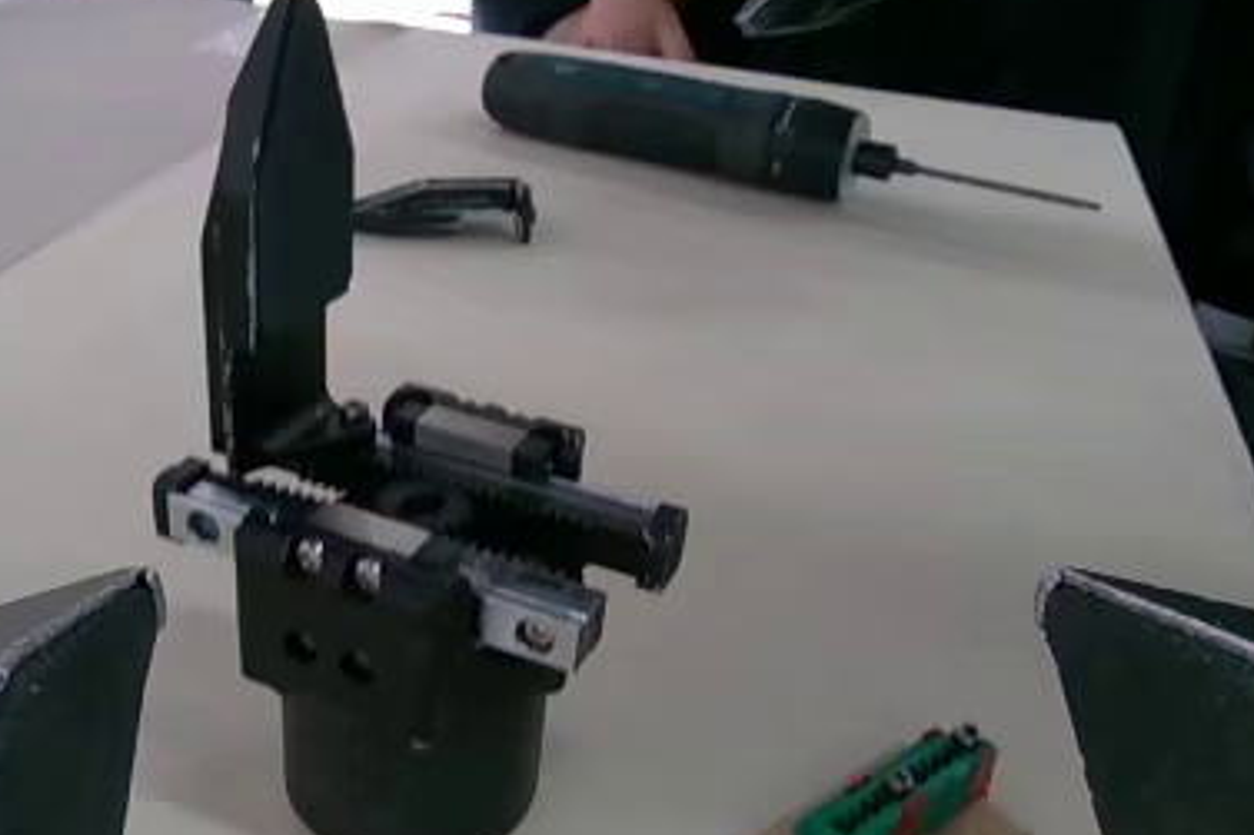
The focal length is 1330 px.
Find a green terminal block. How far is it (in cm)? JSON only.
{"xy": [896, 803], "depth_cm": 23.0}
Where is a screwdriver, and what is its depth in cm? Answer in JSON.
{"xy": [683, 121], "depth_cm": 56.4}
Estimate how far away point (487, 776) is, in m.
0.223
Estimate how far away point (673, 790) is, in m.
0.256
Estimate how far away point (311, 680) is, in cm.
20.9
